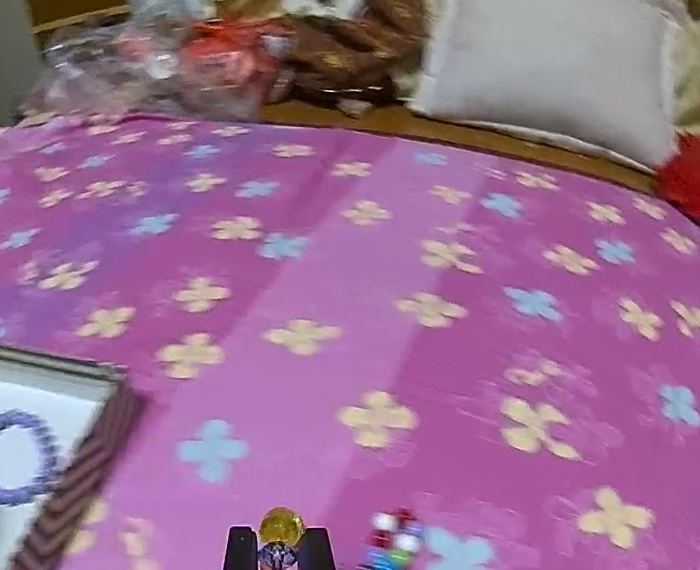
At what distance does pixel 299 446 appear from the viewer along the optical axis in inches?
11.09

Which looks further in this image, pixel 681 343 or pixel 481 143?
pixel 481 143

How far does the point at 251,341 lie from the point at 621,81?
0.695 m

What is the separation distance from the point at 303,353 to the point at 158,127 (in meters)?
0.504

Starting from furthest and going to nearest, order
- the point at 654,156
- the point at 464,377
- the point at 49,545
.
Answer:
the point at 654,156, the point at 464,377, the point at 49,545

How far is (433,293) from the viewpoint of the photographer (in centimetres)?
39.1

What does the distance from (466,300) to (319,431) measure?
15.6 cm

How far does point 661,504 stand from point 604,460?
45 millimetres

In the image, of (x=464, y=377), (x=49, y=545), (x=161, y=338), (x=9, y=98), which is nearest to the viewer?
(x=49, y=545)

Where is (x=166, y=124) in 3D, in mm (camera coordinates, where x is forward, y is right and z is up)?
(709, -244, 234)

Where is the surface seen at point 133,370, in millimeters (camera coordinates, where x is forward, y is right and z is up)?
(326, -139, -52)

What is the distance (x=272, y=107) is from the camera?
829mm

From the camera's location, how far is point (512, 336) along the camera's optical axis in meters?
0.357

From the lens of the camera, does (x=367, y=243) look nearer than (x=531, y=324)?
No

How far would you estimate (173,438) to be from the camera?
28.3 cm

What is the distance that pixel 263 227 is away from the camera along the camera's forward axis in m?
0.464

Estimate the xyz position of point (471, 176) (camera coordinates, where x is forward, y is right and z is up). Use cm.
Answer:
(55.4, 12.9, 11.7)

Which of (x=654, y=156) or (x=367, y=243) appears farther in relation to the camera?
(x=654, y=156)

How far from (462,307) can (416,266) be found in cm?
5.7

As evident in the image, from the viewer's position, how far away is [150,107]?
771mm

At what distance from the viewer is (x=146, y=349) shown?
34.3 cm

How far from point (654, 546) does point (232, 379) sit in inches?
10.46

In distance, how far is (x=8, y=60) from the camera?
1.233 meters
